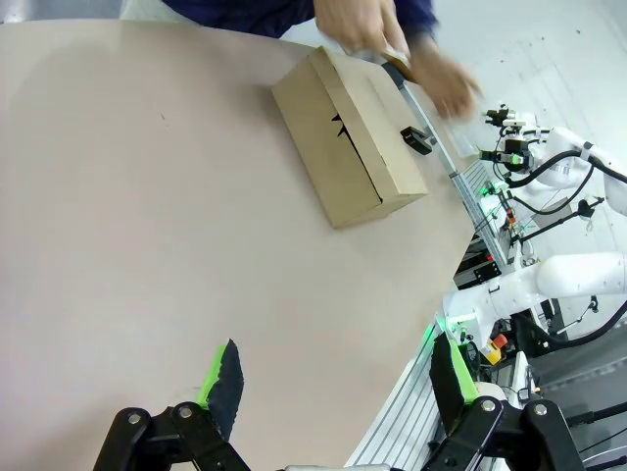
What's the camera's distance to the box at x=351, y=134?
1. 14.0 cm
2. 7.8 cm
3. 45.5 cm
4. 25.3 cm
3.
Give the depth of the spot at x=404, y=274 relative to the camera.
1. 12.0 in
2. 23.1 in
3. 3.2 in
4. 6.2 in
2.
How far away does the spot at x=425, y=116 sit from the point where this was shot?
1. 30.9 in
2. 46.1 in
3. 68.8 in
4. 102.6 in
3.
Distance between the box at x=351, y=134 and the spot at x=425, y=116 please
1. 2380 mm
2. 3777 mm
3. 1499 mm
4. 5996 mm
3.
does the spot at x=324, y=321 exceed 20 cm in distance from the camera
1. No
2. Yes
2.
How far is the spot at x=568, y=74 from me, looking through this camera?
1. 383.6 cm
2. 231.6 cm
2.
